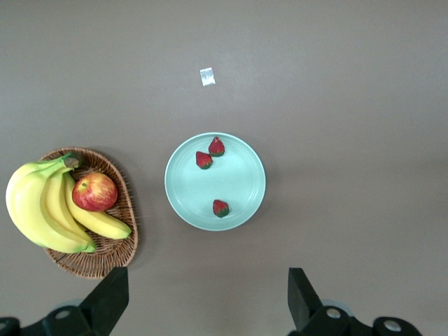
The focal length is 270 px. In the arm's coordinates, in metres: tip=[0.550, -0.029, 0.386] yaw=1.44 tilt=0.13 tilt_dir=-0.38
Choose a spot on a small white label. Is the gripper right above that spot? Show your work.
Small white label: pixel (207, 77)
Going straight down, the gripper lands at: (227, 161)
Error right in the picture: about -0.034 m
Error up in the picture: about 0.161 m
Picture right, in the arm's axes = (cos(yaw), sin(yaw)) = (cos(1.44), sin(1.44)) = (0.130, 0.991)
Picture up, in the arm's axes = (-sin(yaw), cos(yaw)) = (-0.991, 0.130)
Move = error right * picture right + error up * picture up = -0.034 * (0.130, 0.991) + 0.161 * (-0.991, 0.130) = (-0.164, -0.013) m
New position = tip + move = (0.550, -0.029) + (-0.164, -0.013) = (0.386, -0.042) m
Distance to move = sqrt((-0.164)^2 + (-0.013)^2) = 0.165 m
Lined up (within 0.02 m)? 0.165 >= 0.02, so no
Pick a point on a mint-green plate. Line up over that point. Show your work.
Mint-green plate: pixel (234, 180)
Going straight down, the gripper lands at: (227, 161)
Error right in the picture: about 0.013 m
Error up in the picture: about -0.040 m
Picture right, in the arm's axes = (cos(yaw), sin(yaw)) = (cos(1.44), sin(1.44)) = (0.130, 0.991)
Picture up, in the arm's axes = (-sin(yaw), cos(yaw)) = (-0.991, 0.130)
Move = error right * picture right + error up * picture up = 0.013 * (0.130, 0.991) + (-0.040) * (-0.991, 0.130) = (0.041, 0.008) m
New position = tip + move = (0.550, -0.029) + (0.041, 0.008) = (0.591, -0.021) m
Distance to move = sqrt(0.041^2 + 0.008^2) = 0.042 m
Lined up to begin with (within 0.02 m)? 0.042 >= 0.02, so no
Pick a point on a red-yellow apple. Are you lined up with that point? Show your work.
Red-yellow apple: pixel (95, 192)
Going straight down, the gripper lands at: (227, 161)
Error right in the picture: about -0.239 m
Error up in the picture: about -0.040 m
Picture right, in the arm's axes = (cos(yaw), sin(yaw)) = (cos(1.44), sin(1.44)) = (0.130, 0.991)
Picture up, in the arm's axes = (-sin(yaw), cos(yaw)) = (-0.991, 0.130)
Move = error right * picture right + error up * picture up = -0.239 * (0.130, 0.991) + (-0.040) * (-0.991, 0.130) = (0.009, -0.242) m
New position = tip + move = (0.550, -0.029) + (0.009, -0.242) = (0.559, -0.271) m
Distance to move = sqrt(0.009^2 + (-0.242)^2) = 0.242 m
Lined up (within 0.02 m)? 0.242 >= 0.02, so no
